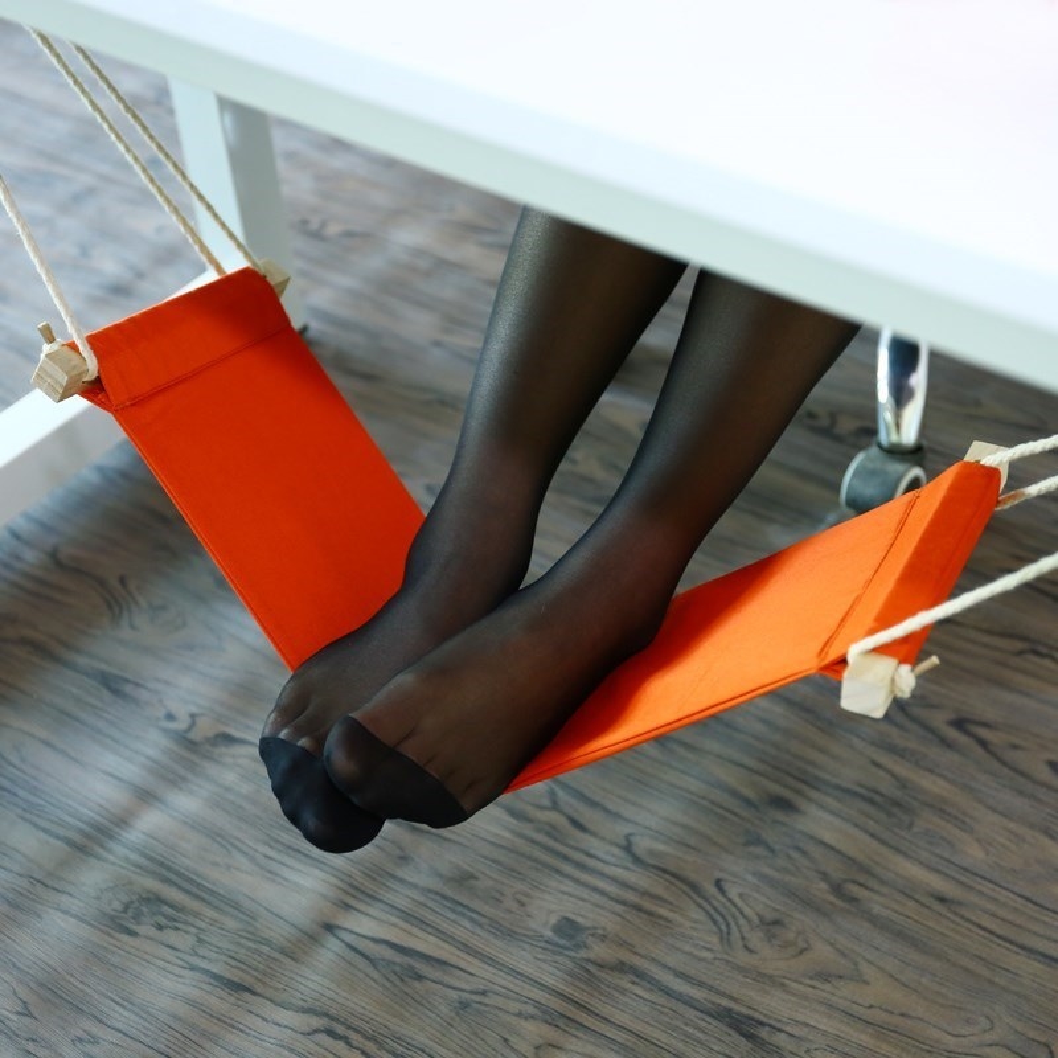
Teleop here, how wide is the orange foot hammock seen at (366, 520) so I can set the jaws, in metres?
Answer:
0.154
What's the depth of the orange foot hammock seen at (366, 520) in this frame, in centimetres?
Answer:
122.1
